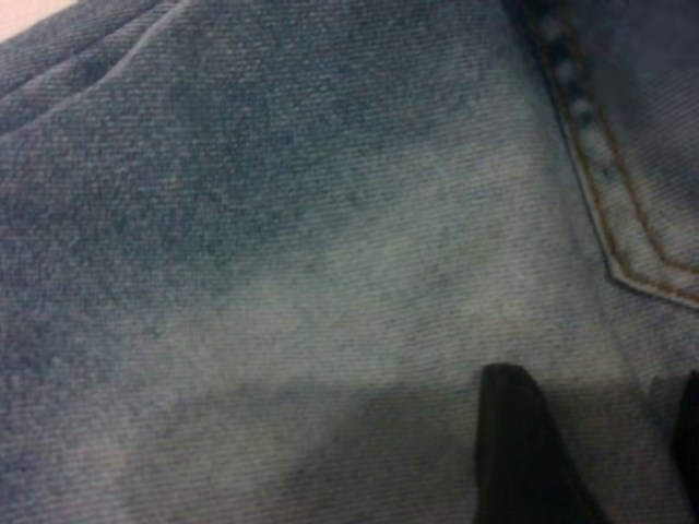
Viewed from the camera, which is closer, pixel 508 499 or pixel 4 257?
pixel 508 499

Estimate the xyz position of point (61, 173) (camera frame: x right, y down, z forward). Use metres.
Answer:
(-0.053, -0.018, 0.122)

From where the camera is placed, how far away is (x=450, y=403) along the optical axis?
0.118 meters

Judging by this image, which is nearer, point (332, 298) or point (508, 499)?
point (508, 499)

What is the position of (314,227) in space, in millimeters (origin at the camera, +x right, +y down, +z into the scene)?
(-8, -8, 125)

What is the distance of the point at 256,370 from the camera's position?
0.118m

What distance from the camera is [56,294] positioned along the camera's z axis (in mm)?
120

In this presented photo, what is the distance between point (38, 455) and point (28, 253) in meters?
0.035

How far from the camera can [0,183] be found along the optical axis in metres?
0.122

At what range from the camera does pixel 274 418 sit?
0.116 m

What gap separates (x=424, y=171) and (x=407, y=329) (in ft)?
0.100

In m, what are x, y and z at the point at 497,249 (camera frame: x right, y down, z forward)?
(0.026, -0.004, 0.123)

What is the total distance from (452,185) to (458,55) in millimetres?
26

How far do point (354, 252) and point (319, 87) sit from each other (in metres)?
0.033

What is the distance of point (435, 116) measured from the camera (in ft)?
0.421

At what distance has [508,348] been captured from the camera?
0.393 ft

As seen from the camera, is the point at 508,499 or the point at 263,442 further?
the point at 263,442

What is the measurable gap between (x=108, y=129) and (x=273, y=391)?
0.057 meters

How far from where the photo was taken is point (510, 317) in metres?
0.120

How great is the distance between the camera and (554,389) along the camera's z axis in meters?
0.119
